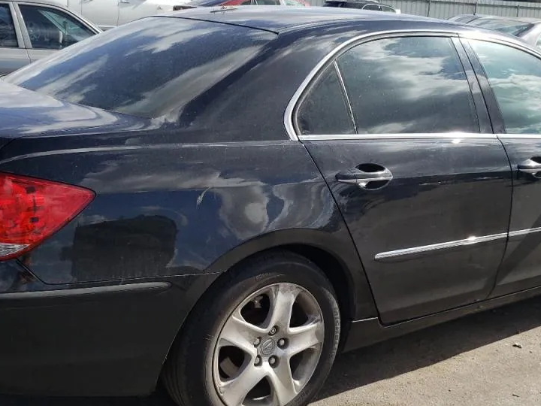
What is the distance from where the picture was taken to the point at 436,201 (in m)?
3.60

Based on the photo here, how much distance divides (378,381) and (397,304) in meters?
0.48

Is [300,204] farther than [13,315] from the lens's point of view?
Yes

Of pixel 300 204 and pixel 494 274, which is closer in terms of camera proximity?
pixel 300 204

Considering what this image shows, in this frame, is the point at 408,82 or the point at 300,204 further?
the point at 408,82

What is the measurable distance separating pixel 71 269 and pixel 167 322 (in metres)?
0.40

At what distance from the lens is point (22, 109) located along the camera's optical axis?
124 inches

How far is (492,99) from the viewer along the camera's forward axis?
400 centimetres

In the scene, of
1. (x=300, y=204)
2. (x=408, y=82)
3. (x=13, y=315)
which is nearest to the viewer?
(x=13, y=315)

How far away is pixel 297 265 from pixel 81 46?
171 centimetres

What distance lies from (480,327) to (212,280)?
7.25 ft

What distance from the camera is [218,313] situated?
2977 mm

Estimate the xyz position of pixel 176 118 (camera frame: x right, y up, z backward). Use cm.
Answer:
(-35, 31, -307)

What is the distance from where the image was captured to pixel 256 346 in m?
3.18

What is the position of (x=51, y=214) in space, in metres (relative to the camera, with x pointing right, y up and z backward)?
(-0.71, -0.04, -2.66)

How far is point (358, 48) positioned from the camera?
359 centimetres

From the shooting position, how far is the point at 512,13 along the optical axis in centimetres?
4191

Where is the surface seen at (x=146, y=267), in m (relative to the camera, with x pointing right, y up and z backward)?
(-0.42, -0.22, -2.79)

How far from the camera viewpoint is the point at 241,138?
122 inches

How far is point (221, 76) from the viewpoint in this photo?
3.26m

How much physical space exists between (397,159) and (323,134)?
372 millimetres

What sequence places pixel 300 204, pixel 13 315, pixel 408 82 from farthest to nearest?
pixel 408 82
pixel 300 204
pixel 13 315

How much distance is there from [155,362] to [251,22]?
5.41 ft
